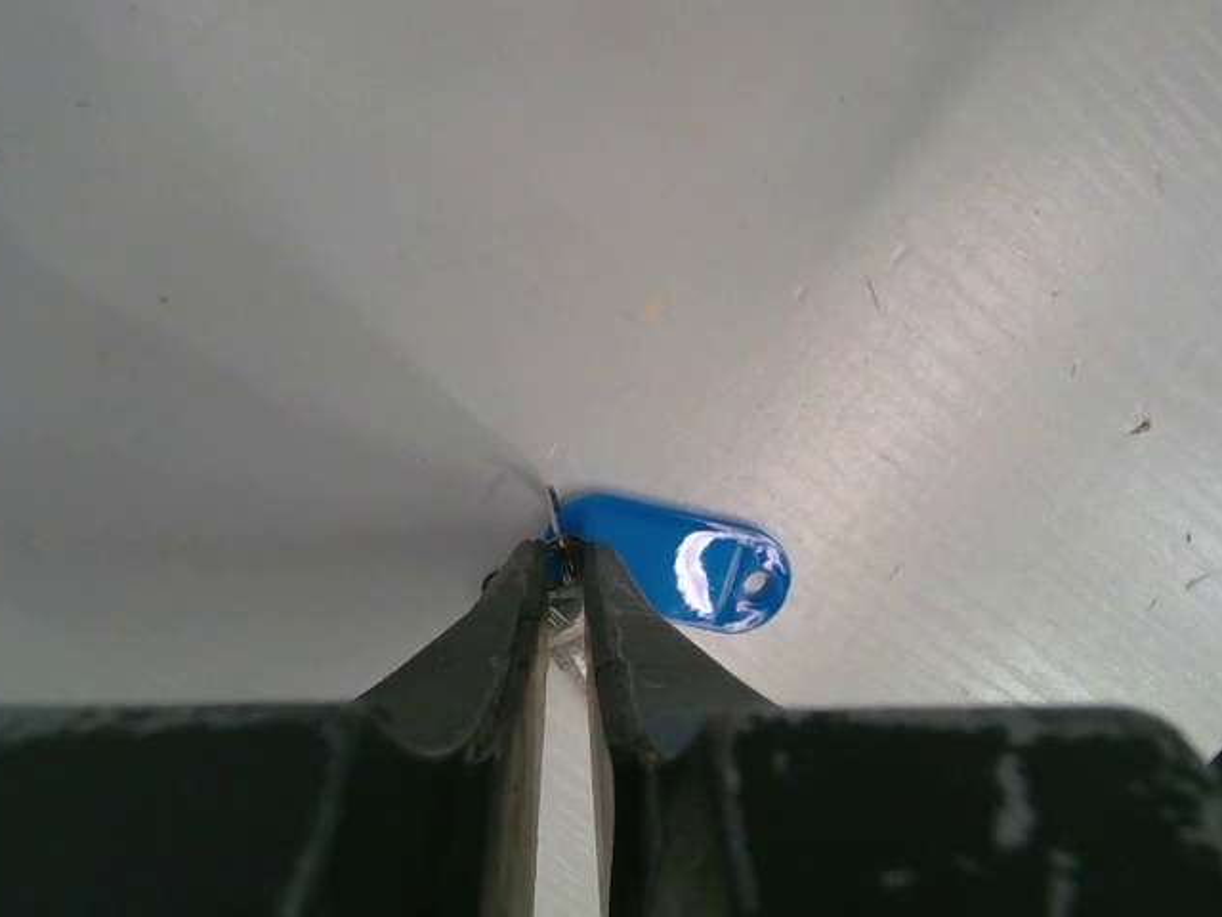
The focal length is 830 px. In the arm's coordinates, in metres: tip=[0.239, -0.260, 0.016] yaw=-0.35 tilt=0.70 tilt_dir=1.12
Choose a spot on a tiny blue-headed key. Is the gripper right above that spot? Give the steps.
Tiny blue-headed key: at (707, 564)
Spot straight below the gripper: (560, 546)
Offset right in the image: about 0.028 m
Offset up in the image: about -0.004 m
Image right, in the arm's axes = (cos(yaw), sin(yaw)) = (cos(-0.35), sin(-0.35)) = (0.939, -0.343)
Image up, in the arm's axes = (-sin(yaw), cos(yaw)) = (0.343, 0.939)
Move = offset right * image right + offset up * image up = 0.028 * (0.939, -0.343) + (-0.004) * (0.343, 0.939) = (0.025, -0.013) m
Goal = tip + move = (0.239, -0.260) + (0.025, -0.013) = (0.264, -0.273) m
Length of the move = sqrt(0.025^2 + (-0.013)^2) = 0.028 m
Lined up (within 0.02 m)? 0.028 >= 0.02, so no
